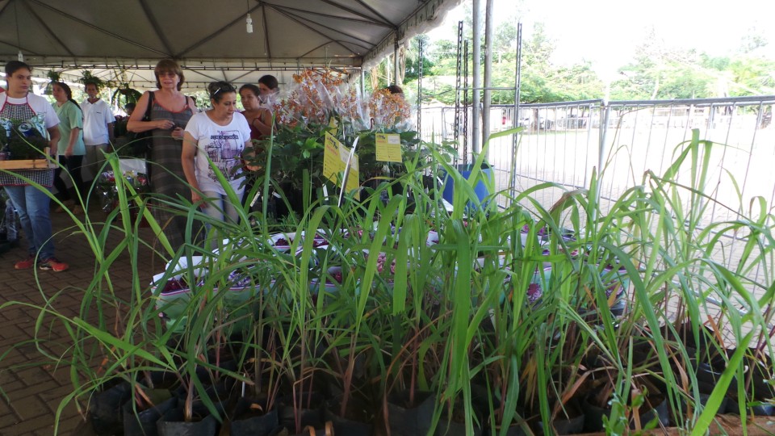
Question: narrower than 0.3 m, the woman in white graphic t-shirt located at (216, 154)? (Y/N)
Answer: N

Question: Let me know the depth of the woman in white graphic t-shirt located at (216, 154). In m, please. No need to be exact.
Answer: Roughly 4.7 m

